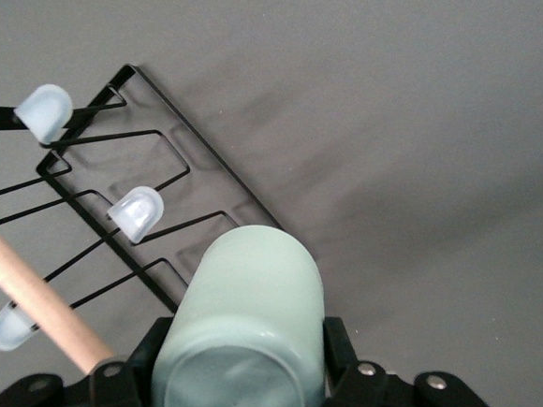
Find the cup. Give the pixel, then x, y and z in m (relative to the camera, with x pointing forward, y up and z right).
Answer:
[254,293], at (0.123, -0.031, -0.006)

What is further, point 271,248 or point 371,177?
point 371,177

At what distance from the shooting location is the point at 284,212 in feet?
1.043

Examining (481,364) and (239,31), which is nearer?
(239,31)

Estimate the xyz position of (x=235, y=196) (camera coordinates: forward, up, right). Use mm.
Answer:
(317, 6, -32)

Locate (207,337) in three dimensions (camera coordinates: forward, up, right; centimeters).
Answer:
(10.6, -4.0, -1.9)

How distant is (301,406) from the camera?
0.351 feet

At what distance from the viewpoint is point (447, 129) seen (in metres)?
0.296

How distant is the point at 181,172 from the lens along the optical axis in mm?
316

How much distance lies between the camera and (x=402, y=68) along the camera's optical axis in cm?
28.9

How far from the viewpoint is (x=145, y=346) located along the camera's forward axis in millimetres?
129

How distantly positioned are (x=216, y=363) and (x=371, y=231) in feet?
0.774

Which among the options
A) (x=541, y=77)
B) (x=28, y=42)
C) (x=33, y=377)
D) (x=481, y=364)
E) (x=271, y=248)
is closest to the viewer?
(x=33, y=377)

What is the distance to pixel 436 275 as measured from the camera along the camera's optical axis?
12.60 inches

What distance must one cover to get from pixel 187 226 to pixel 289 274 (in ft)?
0.650

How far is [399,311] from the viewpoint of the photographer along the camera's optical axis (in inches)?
12.94

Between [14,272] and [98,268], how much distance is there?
0.194 metres
